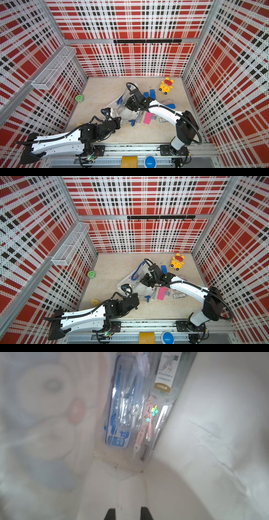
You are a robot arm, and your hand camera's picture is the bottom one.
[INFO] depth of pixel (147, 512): 3.6in
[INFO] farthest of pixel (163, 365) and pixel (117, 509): pixel (163, 365)
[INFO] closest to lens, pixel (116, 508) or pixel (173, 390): pixel (116, 508)
